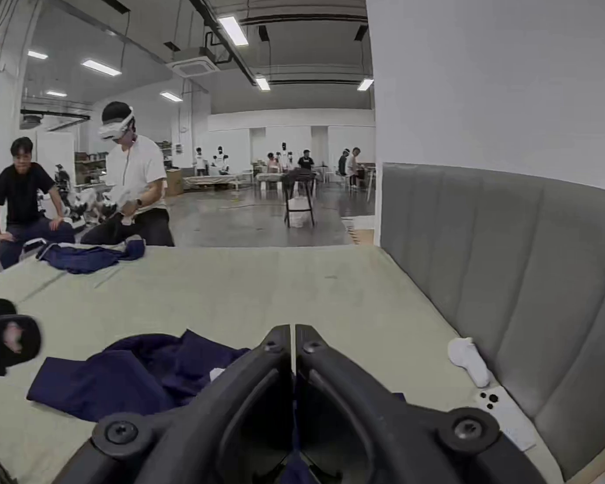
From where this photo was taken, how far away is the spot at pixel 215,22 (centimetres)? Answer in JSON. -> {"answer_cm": 309.6}
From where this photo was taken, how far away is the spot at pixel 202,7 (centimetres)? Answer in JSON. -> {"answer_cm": 255.7}
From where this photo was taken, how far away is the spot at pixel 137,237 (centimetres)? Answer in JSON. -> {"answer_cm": 126.0}
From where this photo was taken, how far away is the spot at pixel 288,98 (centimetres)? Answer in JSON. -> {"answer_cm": 691.8}
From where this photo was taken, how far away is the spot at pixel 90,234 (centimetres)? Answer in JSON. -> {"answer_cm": 118.1}
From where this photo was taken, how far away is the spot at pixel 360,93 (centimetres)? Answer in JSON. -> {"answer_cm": 697.6}
